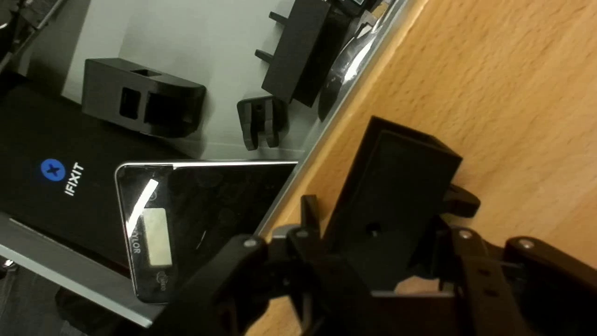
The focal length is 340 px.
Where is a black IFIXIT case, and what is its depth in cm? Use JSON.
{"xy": [70, 140], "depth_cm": 30.3}
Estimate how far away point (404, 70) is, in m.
0.149
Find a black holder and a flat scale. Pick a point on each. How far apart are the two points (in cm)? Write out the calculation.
Black holder: at (144, 98), depth ~ 27.2 cm
Flat scale: at (205, 223), depth ~ 30.8 cm
Offset across the image ~ 11.2 cm
Depth offset = 30.8 - 27.2 = 3.6 cm
Straight-line distance = sqrt(offset across the image**2 + depth offset**2) = sqrt(11.2**2 + 3.6**2) = 11.8 cm
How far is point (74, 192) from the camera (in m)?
0.316
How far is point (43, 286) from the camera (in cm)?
141.7
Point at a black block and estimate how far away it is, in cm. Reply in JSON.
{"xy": [397, 181], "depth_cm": 13.4}
